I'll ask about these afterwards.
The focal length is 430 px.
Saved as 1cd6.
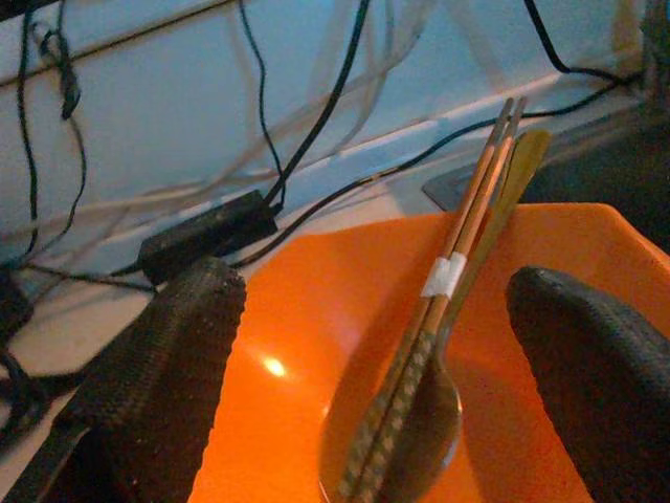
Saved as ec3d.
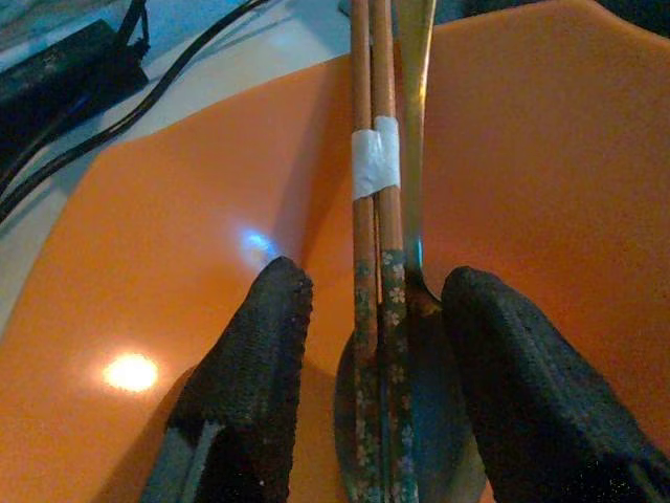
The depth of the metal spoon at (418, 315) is 10.2 centimetres.
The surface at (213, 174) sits 14.4 centimetres from the camera.
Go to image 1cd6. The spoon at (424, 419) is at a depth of 15.8 centimetres.
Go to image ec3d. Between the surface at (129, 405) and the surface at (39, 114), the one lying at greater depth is the surface at (39, 114).
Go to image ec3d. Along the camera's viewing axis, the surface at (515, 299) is 7.7 centimetres out.
